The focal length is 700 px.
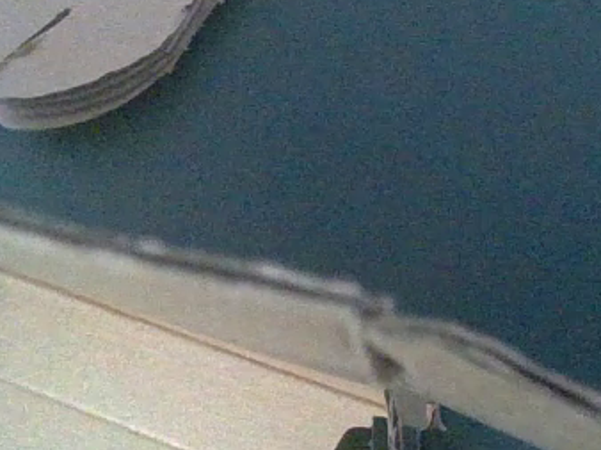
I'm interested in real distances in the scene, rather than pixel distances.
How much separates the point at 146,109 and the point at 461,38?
12.7cm

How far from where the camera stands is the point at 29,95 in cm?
27.5

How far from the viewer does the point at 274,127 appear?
26.5 cm

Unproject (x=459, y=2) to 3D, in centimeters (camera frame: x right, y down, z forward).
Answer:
(6.0, -8.4, 25.8)

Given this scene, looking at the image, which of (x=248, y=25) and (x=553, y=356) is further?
(x=248, y=25)

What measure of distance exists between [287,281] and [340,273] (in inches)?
0.75

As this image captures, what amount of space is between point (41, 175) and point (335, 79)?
0.125 metres

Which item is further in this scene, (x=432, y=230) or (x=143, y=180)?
(x=143, y=180)

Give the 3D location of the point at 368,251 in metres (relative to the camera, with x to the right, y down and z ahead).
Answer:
(0.023, 0.009, 0.235)

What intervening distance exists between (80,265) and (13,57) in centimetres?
9.8

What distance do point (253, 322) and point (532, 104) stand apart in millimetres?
121

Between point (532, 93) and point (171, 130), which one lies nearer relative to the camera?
point (532, 93)

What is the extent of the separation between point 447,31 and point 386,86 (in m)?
0.031

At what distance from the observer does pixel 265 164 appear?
260 mm

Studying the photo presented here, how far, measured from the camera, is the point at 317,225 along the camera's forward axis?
0.804ft

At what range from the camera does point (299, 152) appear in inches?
10.14

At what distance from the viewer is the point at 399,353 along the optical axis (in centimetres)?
21.8

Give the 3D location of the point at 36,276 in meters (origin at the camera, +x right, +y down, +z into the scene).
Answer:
(-0.094, 0.018, 0.260)

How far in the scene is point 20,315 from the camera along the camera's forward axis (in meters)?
0.256

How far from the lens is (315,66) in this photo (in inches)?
10.56

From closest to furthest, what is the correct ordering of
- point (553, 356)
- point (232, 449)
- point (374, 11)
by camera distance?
point (553, 356) → point (232, 449) → point (374, 11)

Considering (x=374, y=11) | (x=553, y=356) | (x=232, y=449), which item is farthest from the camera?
(x=374, y=11)

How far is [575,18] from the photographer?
24.0cm
